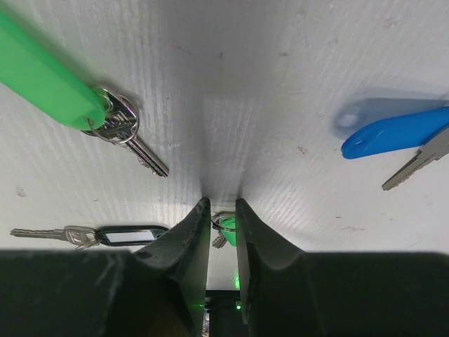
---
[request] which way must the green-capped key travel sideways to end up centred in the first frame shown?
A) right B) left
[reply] A
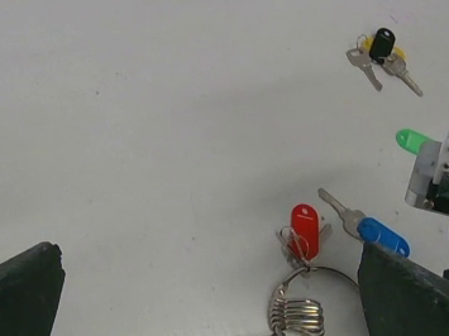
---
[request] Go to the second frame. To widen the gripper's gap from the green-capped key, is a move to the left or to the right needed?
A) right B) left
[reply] B
